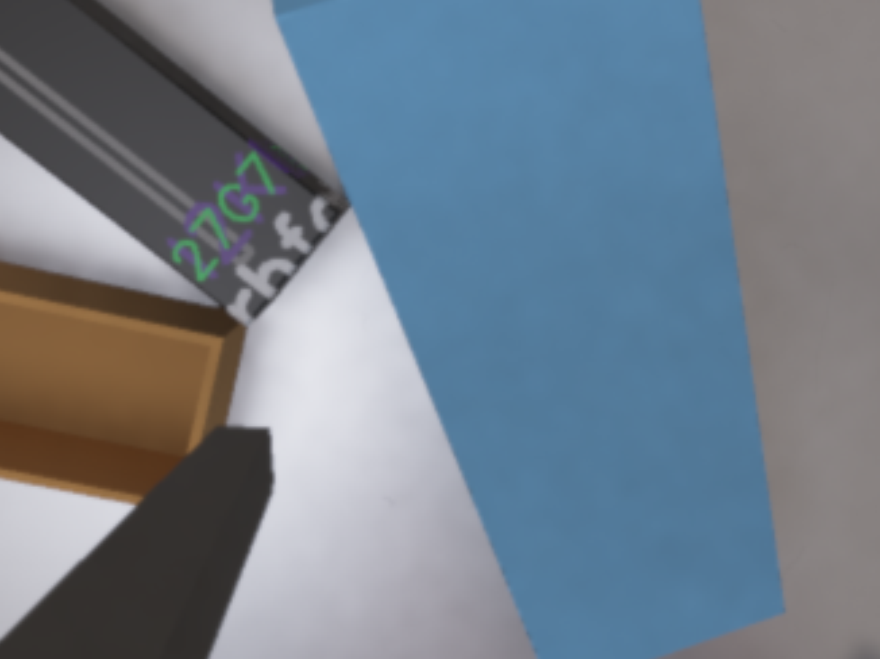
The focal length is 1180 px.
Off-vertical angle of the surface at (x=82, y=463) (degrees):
0°
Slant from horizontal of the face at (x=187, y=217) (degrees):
0°
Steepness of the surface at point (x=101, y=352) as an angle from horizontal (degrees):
0°
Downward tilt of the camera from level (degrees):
81°
